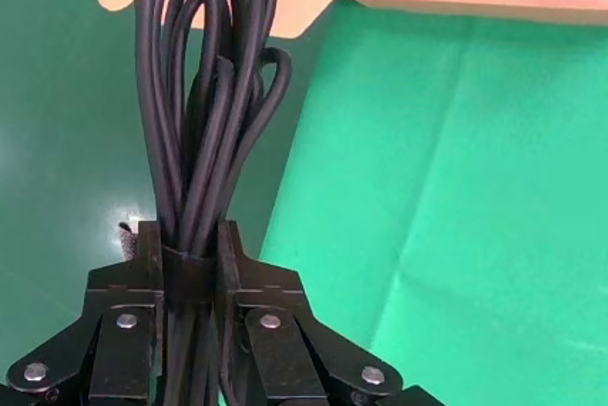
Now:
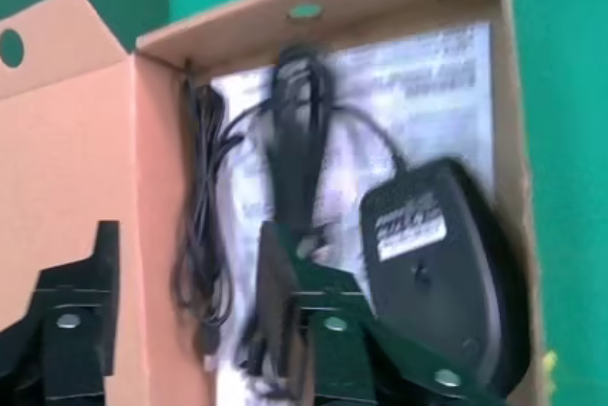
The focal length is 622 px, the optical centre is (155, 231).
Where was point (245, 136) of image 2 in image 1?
out of view
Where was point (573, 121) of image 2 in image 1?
out of view
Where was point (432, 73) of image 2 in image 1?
out of view
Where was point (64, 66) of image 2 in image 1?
out of view
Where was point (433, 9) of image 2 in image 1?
out of view
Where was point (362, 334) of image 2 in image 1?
on the gripper
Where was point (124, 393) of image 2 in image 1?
out of view
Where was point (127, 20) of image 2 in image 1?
out of view
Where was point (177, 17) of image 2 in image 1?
out of view
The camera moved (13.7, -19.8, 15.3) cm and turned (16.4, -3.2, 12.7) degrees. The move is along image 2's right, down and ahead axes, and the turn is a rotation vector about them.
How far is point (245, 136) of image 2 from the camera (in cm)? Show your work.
Match in image 1: out of view, so can't triangulate
Depth by eye ≈ 32.5 cm
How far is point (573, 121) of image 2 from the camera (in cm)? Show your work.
Match in image 1: out of view, so can't triangulate
Depth by eye ≈ 24.1 cm
